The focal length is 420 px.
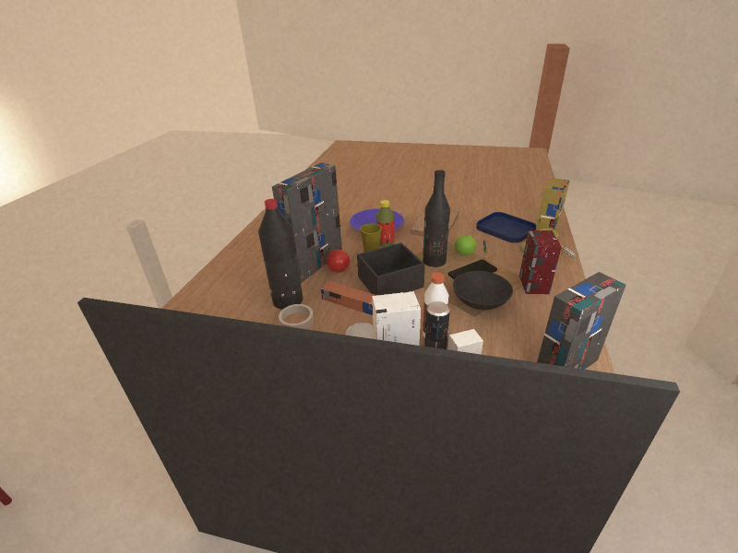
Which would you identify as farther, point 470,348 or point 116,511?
point 116,511

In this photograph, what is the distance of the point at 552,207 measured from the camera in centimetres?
141.5

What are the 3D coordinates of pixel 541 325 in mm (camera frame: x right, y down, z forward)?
(451, 129, 1099)

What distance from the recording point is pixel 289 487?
120.3 cm

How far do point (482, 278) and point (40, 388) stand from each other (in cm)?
230.3

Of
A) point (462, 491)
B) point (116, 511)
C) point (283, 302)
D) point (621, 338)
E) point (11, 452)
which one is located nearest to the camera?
point (462, 491)

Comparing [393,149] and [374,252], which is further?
[393,149]

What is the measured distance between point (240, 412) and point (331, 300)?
1.240 feet

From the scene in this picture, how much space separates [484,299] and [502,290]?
0.06 metres

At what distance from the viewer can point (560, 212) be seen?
1461 millimetres

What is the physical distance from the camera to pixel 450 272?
130.3cm

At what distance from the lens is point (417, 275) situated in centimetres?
121.9

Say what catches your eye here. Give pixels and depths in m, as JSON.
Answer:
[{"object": "bowl", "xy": [482, 289], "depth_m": 1.224}, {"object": "box", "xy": [348, 297], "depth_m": 1.166}, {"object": "bin", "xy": [389, 264], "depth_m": 1.332}, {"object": "bottle", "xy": [436, 224], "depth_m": 1.261}]

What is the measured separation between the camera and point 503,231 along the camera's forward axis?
4.987 ft

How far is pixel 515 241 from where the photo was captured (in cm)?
145.4

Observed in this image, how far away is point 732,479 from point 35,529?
2685 millimetres

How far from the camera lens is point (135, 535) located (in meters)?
1.56

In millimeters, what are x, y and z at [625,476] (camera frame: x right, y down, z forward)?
(513, 401, 841)
